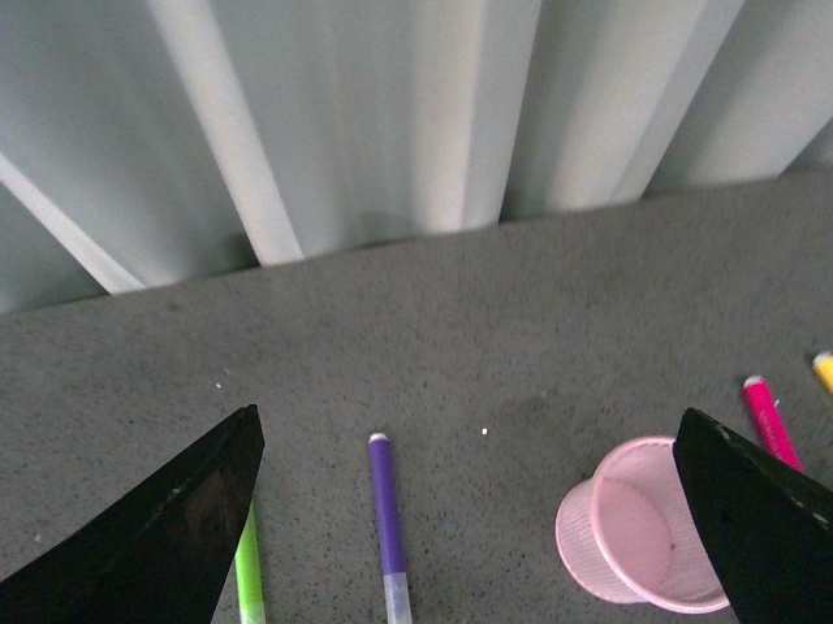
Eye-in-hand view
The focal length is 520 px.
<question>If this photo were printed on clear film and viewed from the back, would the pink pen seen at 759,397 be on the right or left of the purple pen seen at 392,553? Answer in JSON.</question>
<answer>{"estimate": "left"}</answer>
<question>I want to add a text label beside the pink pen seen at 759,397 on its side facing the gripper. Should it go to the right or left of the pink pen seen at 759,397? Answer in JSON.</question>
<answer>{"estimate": "left"}</answer>
